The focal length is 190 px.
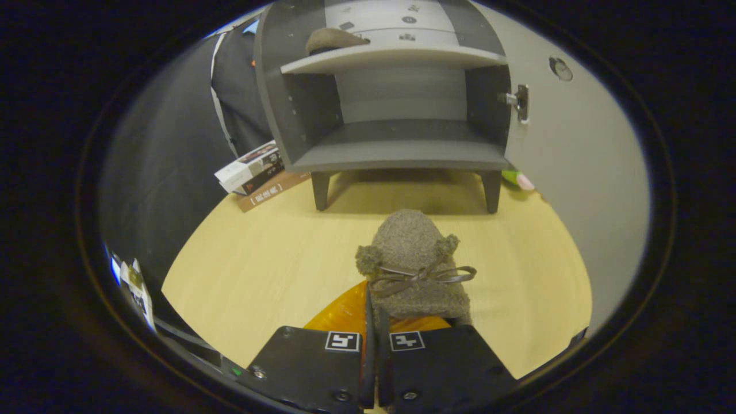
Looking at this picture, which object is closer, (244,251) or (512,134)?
(512,134)

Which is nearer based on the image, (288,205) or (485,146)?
(485,146)

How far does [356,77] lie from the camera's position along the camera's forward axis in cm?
35.7

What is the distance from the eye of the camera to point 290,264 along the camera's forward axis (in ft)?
0.912

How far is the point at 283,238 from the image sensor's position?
0.329 m

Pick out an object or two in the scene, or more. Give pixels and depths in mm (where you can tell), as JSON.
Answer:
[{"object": "grey shoe cabinet", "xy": [396, 152], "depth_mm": 255}, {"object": "wooden table", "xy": [259, 270], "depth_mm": 272}, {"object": "brown knitted shoe", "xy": [415, 261]}]

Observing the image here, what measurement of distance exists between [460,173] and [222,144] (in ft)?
3.512

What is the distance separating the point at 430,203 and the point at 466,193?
3.52 inches

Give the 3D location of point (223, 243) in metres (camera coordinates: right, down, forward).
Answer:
(-0.359, 0.079, 0.340)

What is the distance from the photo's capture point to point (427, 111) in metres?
0.407

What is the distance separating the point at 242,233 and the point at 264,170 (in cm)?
18.9

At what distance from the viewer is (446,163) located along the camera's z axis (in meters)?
0.224

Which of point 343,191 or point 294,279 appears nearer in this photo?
point 294,279

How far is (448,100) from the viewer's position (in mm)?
372

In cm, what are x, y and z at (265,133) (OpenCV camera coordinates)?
(-49.4, -42.8, 68.5)

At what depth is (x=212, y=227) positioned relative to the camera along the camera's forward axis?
39.5 cm

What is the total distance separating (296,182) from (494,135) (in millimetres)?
482

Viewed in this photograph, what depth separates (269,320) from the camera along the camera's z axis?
0.194 m
